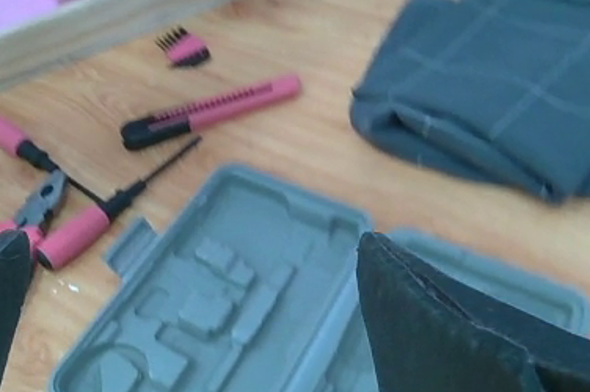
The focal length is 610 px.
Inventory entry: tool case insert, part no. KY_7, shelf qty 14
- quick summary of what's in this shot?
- An open, empty grey-blue molded tool case sits on a wood-grain surface with pink and black hand tools and a folded dark cloth around it, and dark gripper fingers show at the edges.
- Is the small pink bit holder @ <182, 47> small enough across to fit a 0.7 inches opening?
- no
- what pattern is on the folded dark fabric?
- thin, light crossing lines, like a windowpane check
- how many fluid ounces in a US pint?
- A US pint is 16 US fluid ounces.
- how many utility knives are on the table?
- There is one utility knife.
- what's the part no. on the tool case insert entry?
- KY_7
